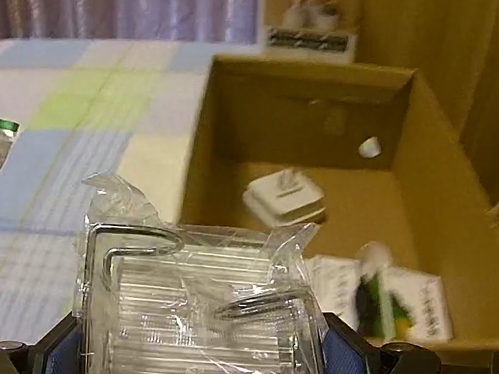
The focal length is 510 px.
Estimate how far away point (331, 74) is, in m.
0.497
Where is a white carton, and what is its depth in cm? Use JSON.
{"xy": [311, 7], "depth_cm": 63.0}
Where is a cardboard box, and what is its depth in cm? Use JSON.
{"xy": [465, 207], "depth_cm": 35.5}
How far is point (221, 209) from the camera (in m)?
0.514
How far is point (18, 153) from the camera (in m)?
0.591
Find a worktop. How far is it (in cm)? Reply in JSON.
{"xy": [81, 108], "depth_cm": 67.2}
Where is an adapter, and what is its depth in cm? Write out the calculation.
Pixel: (285, 197)
Endpoints: (243, 202), (323, 193)
Size in the image = sqrt((323 - 243)^2 + (202 - 193)^2) = 81 px
True size: about 7.8 cm
Depth = focal length * true size / size in the image = 510 * 7.8 / 81 = 49.1 cm
